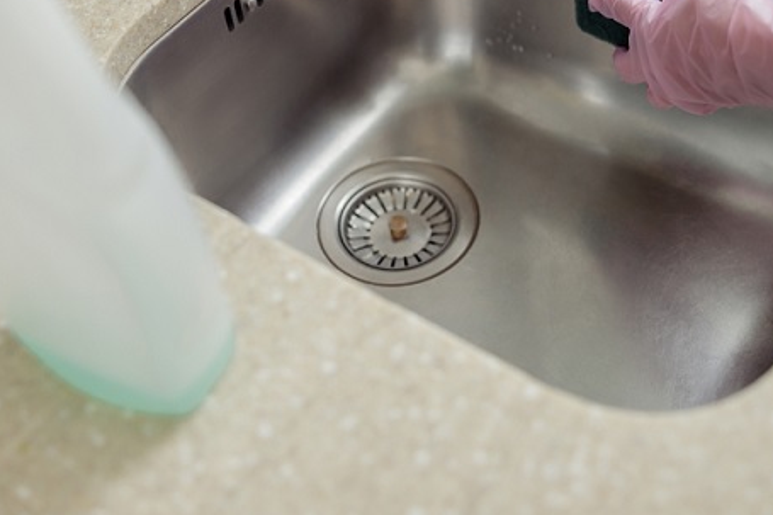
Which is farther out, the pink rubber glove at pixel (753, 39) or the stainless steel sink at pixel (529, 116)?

stainless steel sink

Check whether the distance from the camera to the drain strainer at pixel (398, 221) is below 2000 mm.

yes

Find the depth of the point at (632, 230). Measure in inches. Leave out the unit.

36.7

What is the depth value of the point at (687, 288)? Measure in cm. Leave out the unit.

89.5

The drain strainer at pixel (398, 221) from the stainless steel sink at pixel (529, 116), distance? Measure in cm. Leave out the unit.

12.8

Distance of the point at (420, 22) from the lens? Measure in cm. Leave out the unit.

103.1

